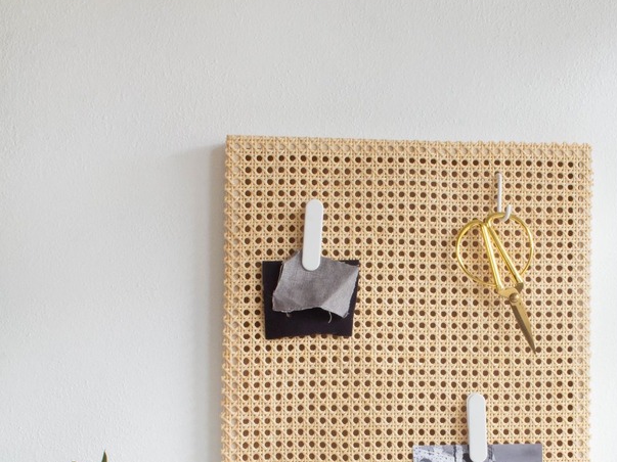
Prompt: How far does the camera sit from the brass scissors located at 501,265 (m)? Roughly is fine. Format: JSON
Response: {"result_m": 1.6}

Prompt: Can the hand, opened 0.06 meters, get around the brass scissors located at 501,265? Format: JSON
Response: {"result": false}

